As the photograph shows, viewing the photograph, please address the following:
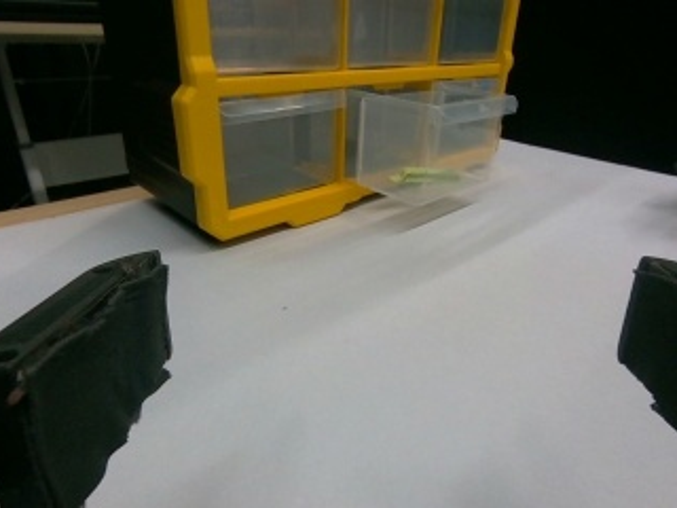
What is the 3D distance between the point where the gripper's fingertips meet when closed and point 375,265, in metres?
0.221

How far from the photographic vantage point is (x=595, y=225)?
41.1 cm

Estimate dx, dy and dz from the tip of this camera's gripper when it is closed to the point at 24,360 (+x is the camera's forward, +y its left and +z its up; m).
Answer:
(-0.055, 0.052, -0.006)

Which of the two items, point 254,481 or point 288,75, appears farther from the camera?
point 288,75

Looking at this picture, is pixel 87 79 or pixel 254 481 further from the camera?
pixel 87 79

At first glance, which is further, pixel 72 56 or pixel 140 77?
pixel 72 56

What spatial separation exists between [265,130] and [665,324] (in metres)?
0.312

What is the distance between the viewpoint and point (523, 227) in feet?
1.315

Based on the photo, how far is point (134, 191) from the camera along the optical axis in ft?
1.499

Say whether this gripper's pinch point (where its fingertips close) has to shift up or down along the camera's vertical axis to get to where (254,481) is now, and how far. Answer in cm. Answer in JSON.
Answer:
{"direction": "down", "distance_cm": 8.0}

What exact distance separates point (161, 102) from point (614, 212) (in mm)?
417

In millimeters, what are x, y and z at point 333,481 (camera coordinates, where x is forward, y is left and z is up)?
(176, 2, -88)

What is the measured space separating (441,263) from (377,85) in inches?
6.89

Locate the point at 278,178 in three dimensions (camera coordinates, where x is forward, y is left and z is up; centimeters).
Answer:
(37.7, 4.9, 6.1)

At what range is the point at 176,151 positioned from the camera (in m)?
0.330

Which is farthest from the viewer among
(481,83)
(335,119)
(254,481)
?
(481,83)

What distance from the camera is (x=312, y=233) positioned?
1.239 ft

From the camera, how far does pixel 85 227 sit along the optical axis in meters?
0.373

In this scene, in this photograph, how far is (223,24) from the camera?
298 mm

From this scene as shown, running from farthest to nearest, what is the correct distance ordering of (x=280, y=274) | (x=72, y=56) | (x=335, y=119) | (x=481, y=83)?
(x=72, y=56) > (x=481, y=83) > (x=335, y=119) > (x=280, y=274)

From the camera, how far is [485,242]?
37.3cm

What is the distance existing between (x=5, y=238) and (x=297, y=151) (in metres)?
0.231

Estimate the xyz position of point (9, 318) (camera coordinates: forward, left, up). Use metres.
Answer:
(0.263, 0.186, -0.037)

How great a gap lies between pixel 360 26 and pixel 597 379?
1.023 feet

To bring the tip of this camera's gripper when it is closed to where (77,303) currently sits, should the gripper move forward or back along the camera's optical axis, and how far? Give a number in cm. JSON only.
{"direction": "back", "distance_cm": 4.2}

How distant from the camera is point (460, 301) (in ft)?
0.959

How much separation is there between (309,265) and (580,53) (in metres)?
0.774
